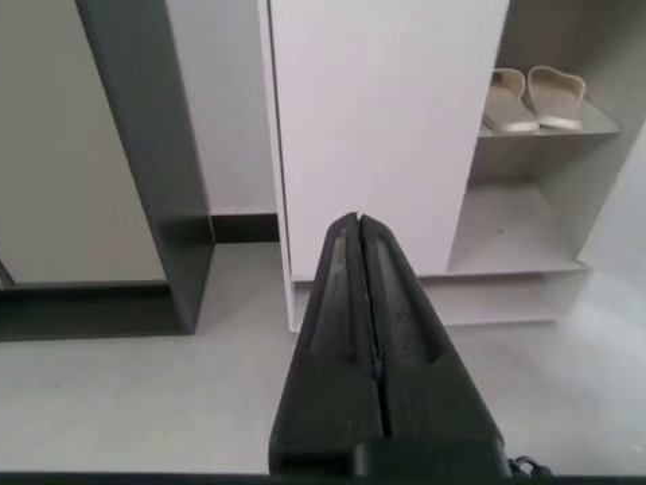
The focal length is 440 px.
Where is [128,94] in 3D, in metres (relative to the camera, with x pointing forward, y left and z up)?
(0.516, 0.226, 0.171)

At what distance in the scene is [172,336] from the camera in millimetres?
754

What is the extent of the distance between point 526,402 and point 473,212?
1.045ft

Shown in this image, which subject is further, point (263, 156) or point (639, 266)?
point (263, 156)

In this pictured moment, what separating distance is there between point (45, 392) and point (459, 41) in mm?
752

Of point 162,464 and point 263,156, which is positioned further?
point 263,156

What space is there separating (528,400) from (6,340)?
84.7cm

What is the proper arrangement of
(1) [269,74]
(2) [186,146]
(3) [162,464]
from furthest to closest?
(2) [186,146] > (3) [162,464] > (1) [269,74]

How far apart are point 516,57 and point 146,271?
670 millimetres

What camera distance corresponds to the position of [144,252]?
623 mm

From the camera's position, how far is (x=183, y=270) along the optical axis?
708mm

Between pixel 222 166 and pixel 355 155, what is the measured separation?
1.245ft

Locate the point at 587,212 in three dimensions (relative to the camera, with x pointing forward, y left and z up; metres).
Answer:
(0.659, -0.391, 0.045)

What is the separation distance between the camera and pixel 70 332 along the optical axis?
732mm

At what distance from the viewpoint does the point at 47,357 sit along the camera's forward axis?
0.723m

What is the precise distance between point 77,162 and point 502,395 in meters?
0.672

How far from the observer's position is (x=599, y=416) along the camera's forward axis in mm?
654

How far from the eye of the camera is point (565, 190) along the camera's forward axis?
727mm

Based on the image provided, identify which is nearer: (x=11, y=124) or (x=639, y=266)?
(x=11, y=124)

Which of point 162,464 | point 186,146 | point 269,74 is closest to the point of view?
point 269,74

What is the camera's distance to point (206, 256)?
0.860 m

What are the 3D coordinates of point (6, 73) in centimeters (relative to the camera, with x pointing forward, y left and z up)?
(46.2, 33.0, 17.6)

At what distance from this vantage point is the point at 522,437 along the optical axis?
0.630m
